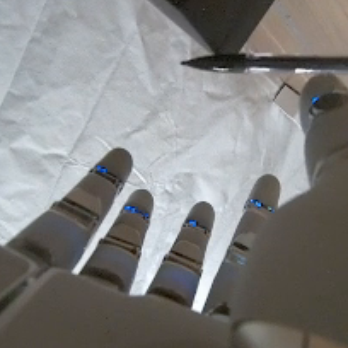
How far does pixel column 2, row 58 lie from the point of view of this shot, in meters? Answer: Approximately 0.532 meters.
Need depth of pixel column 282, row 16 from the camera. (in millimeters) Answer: Approximately 376 millimeters.
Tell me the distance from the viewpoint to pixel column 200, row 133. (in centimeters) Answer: Approximately 75.0 centimeters.
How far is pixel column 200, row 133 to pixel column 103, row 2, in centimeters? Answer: Approximately 28.7 centimeters.
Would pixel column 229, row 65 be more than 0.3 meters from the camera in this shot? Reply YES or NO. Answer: NO.
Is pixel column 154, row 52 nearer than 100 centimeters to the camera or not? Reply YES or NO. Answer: YES.
